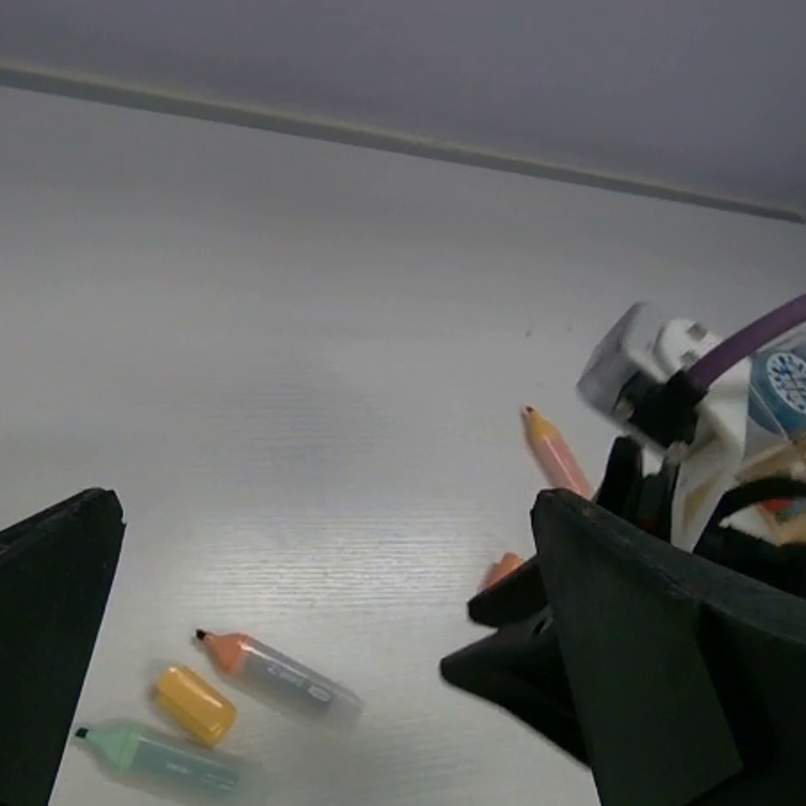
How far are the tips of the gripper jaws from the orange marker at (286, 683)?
The fingertips are 10.6in from the orange marker at (286, 683).
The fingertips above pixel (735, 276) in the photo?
No.
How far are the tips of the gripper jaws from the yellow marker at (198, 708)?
The fingertips are 10.2in from the yellow marker at (198, 708).
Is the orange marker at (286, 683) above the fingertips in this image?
No.
